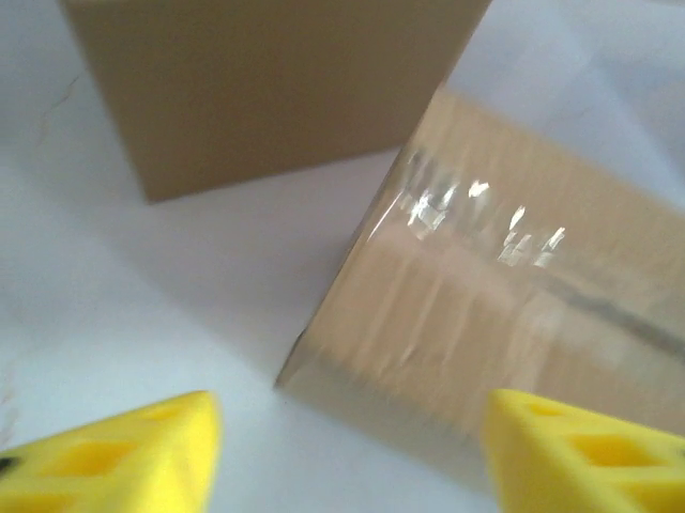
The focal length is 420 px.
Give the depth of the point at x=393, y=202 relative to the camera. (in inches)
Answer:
Approximately 6.2 in.
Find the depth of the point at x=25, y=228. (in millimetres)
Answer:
Its depth is about 285 mm.
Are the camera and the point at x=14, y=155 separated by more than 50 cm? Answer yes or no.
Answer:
No.
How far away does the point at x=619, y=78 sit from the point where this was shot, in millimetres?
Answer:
About 485 mm from the camera.
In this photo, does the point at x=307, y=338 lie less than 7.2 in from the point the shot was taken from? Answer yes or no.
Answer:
Yes.
